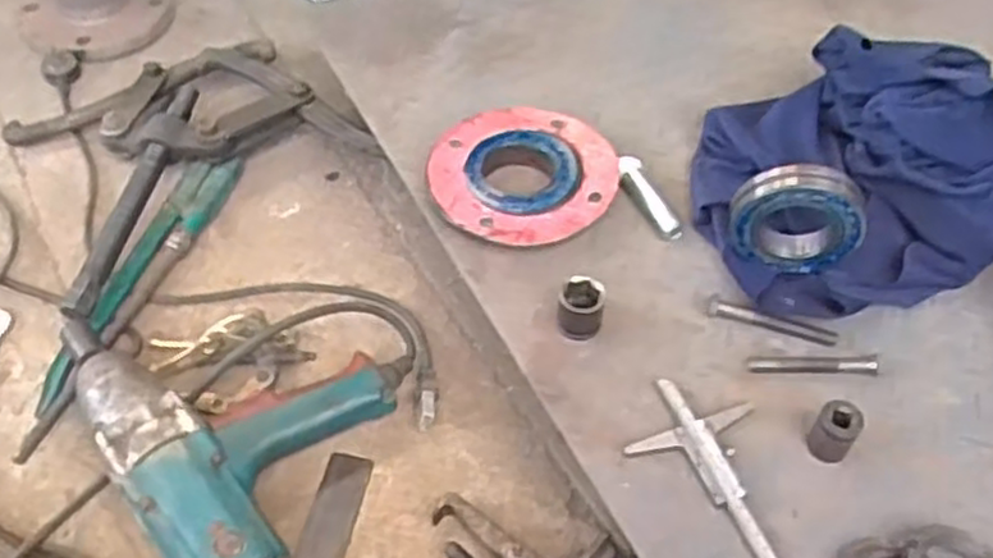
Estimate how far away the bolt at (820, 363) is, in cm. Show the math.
Edge pixels: (745, 365), (879, 365)
Real size ≈ 9.7 cm
Size in the image = 879 - 745 = 134 px
Focal length ≈ 890 px
Distance from the camera = focal length * real size / size in the image = 890 * 9.7 / 134 = 64.4 cm
